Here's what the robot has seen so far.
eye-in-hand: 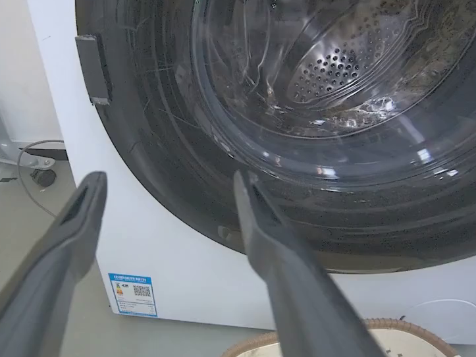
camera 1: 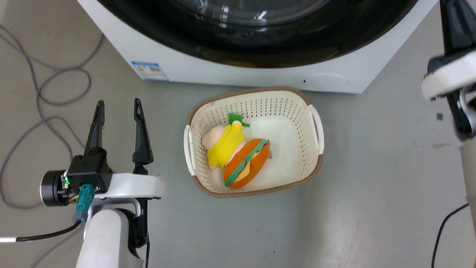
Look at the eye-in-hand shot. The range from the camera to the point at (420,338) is 44 centimeters.
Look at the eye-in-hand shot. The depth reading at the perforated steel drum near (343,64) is 35 centimeters.
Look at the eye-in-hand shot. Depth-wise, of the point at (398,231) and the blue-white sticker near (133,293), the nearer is the point at (398,231).
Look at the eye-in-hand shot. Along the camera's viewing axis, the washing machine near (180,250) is 45 centimeters out.
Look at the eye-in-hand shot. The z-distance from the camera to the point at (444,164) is 36 centimeters.
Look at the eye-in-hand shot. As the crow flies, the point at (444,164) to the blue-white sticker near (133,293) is 45 centimeters.
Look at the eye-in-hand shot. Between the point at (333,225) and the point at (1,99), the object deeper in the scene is the point at (1,99).
